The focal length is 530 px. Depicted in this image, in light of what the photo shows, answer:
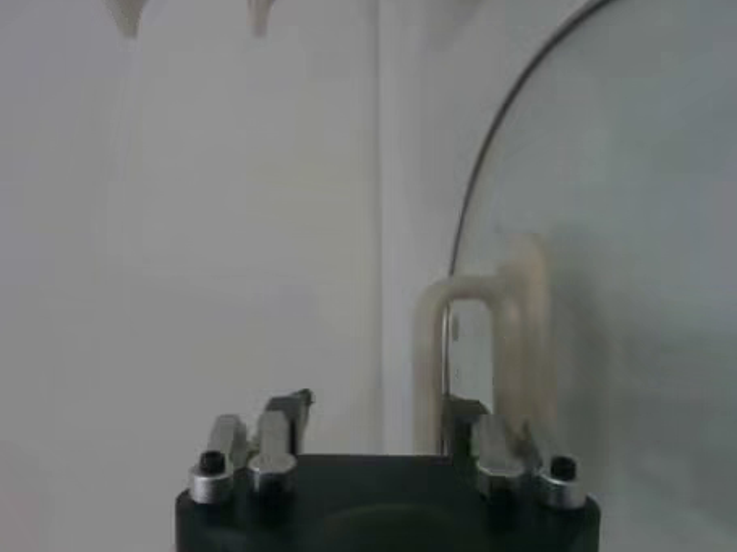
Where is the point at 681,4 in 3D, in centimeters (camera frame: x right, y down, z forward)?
(9.5, -8.2, 16.2)

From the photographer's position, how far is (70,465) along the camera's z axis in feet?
1.593

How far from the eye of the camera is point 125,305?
49.6 centimetres

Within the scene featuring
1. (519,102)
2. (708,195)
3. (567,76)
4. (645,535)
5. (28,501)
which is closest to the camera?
(708,195)

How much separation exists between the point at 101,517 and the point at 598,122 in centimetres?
52.6

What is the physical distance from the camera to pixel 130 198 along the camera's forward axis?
1.636 ft

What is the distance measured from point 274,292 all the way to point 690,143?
15.95 inches

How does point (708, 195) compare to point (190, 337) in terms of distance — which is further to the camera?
point (190, 337)

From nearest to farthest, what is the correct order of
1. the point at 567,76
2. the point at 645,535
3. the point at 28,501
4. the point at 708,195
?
1. the point at 708,195
2. the point at 645,535
3. the point at 567,76
4. the point at 28,501

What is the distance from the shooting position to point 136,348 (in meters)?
0.497

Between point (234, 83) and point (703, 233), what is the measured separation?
0.459 meters

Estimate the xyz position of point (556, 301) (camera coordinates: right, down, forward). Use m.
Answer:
(0.081, 0.011, 0.233)

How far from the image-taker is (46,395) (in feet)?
1.587

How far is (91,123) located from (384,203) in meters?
0.288

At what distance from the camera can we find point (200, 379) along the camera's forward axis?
504mm

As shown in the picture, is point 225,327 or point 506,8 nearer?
point 506,8

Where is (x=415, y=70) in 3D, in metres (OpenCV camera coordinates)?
(0.036, -0.158, 0.410)

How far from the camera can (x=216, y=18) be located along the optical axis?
1.685 feet

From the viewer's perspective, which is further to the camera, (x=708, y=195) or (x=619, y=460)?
(x=619, y=460)

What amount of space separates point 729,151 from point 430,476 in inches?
4.99

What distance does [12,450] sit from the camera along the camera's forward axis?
18.83 inches

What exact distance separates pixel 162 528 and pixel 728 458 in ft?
1.610

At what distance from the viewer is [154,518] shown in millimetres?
496
